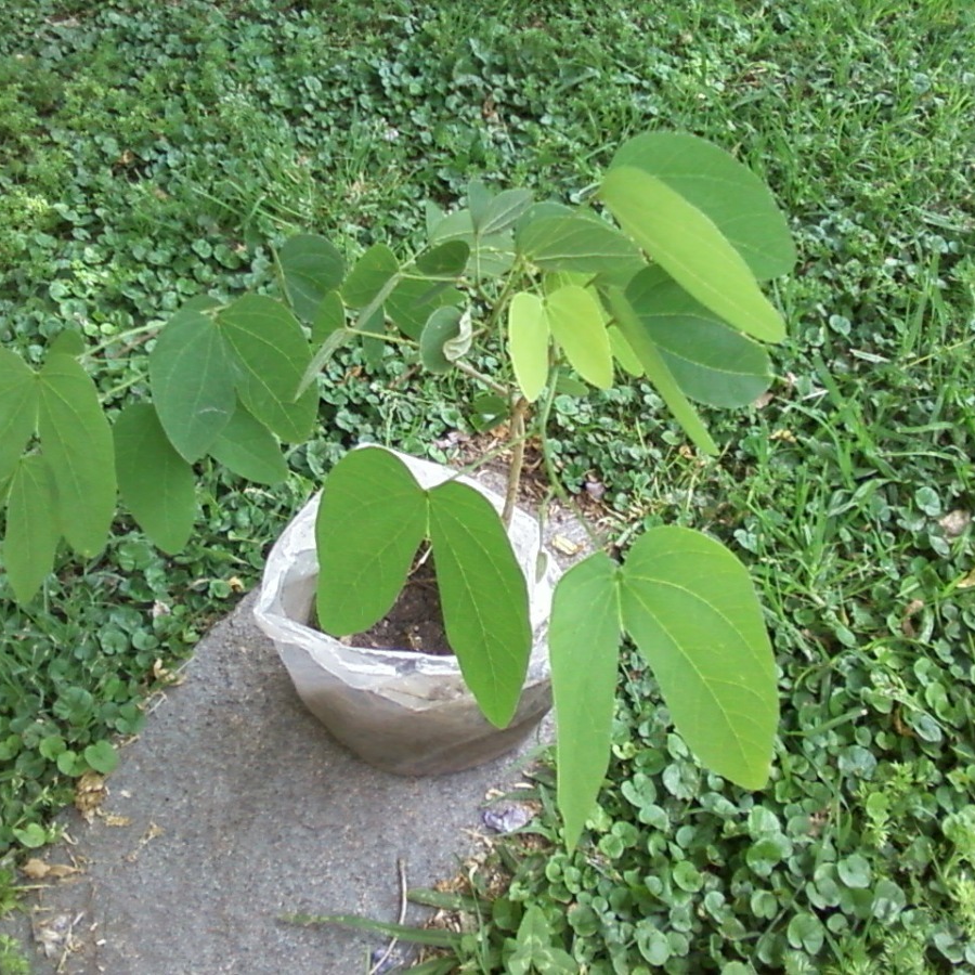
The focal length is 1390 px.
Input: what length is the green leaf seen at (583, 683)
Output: Approximately 15.2 cm
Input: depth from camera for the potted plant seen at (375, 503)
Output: Approximately 80.9 cm
